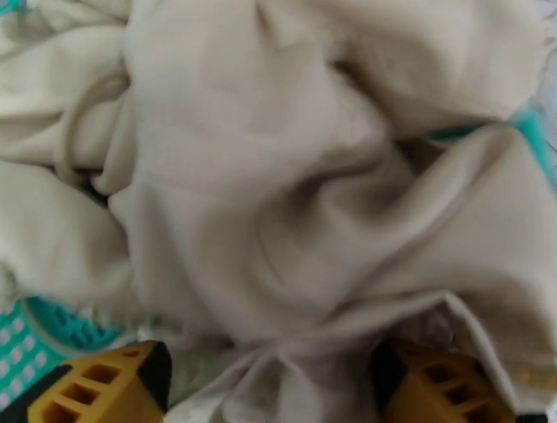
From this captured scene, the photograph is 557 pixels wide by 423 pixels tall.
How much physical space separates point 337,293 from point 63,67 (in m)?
0.119

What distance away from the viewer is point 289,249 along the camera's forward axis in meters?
0.067

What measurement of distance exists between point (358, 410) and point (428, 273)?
48 mm

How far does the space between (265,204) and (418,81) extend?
0.172ft

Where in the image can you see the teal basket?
[41,326]

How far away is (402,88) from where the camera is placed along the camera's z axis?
6.8cm

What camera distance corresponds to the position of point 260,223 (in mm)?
68

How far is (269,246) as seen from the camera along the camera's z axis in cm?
6.7

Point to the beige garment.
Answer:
[279,173]

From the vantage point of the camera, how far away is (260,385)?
0.238 feet

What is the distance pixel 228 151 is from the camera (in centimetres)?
6.0

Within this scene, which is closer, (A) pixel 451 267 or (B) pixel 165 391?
(A) pixel 451 267

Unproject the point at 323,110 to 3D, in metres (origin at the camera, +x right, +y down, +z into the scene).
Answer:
(0.010, -0.023, 0.062)

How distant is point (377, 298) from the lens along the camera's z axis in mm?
69

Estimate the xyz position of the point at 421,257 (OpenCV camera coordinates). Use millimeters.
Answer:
(34, 10, 63)

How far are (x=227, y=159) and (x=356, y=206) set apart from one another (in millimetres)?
31

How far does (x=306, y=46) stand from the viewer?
0.065 m
